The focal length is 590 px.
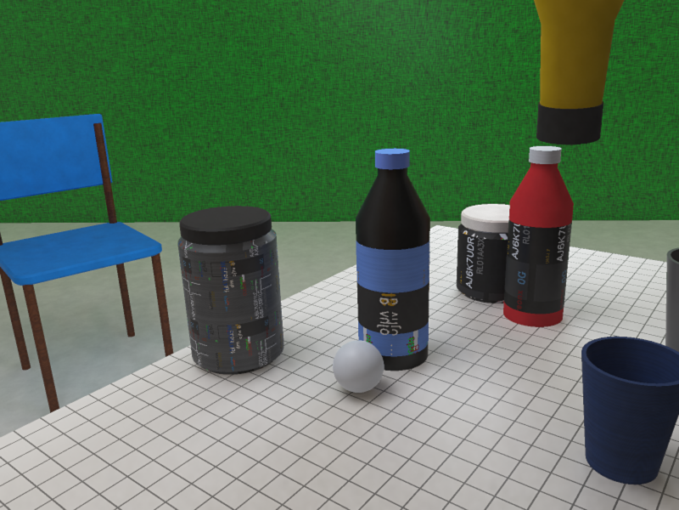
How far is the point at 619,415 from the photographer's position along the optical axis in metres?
0.38

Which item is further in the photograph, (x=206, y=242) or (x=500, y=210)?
(x=500, y=210)

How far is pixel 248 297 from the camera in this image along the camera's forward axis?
0.53m

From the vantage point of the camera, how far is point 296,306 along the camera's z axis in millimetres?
694

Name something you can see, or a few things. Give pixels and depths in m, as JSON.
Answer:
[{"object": "cup", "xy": [629, 408], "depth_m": 0.372}, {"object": "bottle", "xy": [394, 265], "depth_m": 0.514}, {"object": "ball", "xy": [358, 366], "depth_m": 0.491}, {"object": "jar", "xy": [232, 288], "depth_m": 0.517}]

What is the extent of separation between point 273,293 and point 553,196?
289mm

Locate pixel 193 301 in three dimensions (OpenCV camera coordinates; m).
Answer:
(-0.131, 0.041, 0.532)

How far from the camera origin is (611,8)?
25.8cm

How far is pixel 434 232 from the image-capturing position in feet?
3.14

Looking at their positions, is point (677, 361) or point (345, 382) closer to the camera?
point (677, 361)

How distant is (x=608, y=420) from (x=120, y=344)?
2148 millimetres

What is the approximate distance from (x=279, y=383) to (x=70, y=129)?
1806mm

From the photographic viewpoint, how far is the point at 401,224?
1.652 ft

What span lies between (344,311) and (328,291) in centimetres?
6.3

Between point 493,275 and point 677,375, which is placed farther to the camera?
point 493,275

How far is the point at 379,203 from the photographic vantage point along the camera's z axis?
1.672ft

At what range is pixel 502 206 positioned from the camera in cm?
70.6

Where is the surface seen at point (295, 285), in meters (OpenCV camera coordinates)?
(-0.205, 0.141, 2.789)
